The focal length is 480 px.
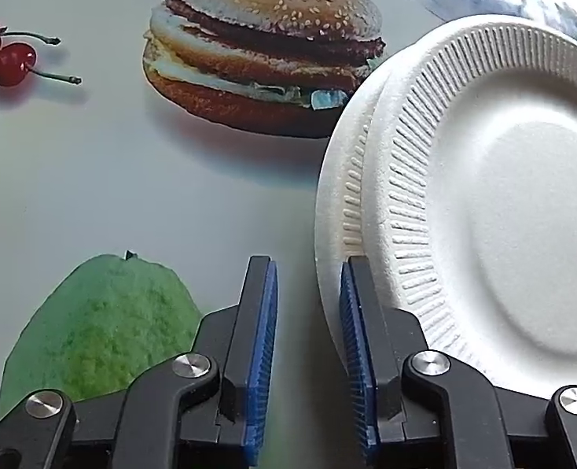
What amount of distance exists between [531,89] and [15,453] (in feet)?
0.62

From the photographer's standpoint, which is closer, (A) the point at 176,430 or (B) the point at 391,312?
(A) the point at 176,430

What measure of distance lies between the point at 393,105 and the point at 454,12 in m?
0.10

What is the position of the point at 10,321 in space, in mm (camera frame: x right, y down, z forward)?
(-84, 30, 129)

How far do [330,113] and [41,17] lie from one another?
0.385ft

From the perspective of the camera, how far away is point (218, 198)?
152mm

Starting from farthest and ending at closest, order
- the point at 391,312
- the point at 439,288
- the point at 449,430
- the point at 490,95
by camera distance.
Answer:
the point at 490,95 → the point at 439,288 → the point at 391,312 → the point at 449,430

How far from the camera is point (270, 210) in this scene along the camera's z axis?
15.5 cm

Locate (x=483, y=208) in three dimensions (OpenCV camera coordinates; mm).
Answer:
(63, -7, 147)

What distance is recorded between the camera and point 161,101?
6.15 inches

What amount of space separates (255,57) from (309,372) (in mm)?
111

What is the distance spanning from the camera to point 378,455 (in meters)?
0.07

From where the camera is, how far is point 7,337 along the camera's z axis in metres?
0.13

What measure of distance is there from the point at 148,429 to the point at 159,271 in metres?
0.08

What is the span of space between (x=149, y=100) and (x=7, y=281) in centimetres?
7.7

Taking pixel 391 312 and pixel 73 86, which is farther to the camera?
pixel 73 86

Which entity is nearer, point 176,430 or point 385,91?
point 176,430

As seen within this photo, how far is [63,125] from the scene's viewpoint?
14.6cm

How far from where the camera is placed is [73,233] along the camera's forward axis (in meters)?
0.14

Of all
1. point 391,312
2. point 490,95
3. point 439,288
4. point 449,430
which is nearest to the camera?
point 449,430

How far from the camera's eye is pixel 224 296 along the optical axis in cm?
14.5

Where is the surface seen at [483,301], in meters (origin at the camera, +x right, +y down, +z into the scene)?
(0.059, 0.022, 0.139)

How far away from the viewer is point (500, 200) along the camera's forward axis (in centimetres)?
15.0
